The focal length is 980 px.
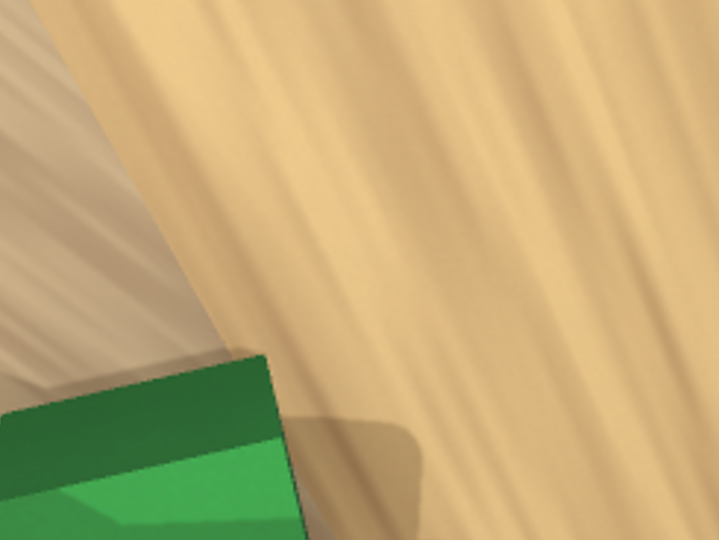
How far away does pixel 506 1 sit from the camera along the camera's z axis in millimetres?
94

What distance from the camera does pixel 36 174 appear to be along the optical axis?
9.2 cm

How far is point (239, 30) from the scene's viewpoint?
0.090 m

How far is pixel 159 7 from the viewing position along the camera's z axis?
0.289 ft

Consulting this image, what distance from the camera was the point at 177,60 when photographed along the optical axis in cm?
9.0

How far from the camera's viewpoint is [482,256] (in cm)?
10.3

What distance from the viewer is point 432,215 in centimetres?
10.0

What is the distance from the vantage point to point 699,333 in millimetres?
111

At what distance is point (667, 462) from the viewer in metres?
0.116
